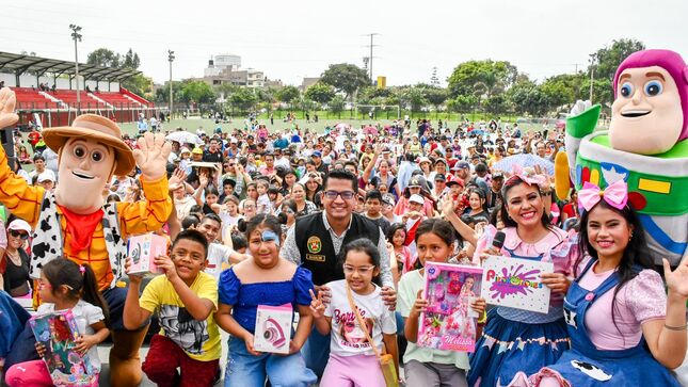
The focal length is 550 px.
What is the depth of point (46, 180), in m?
8.094
